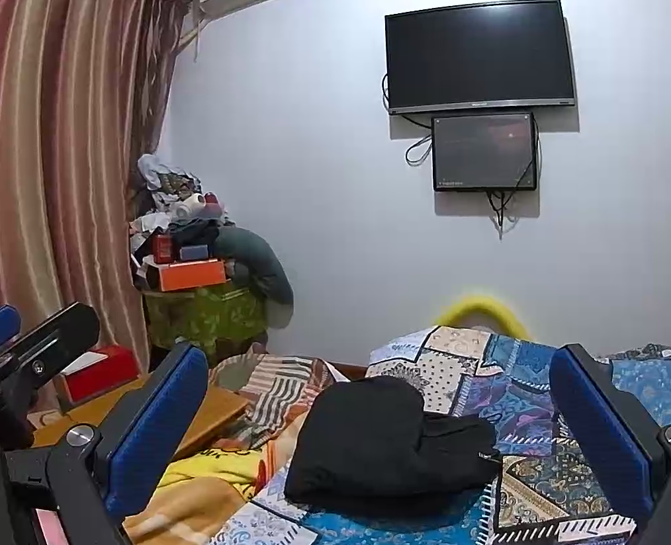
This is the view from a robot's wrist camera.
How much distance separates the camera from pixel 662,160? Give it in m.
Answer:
Maybe 1.110 metres.
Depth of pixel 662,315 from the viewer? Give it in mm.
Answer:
1212 millimetres.
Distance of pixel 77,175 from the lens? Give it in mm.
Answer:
It's about 1561 millimetres away.
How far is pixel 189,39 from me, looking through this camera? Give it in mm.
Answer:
The camera is 1987 millimetres from pixel 189,39.
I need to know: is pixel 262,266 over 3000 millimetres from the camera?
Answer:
no
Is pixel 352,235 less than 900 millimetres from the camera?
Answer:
no
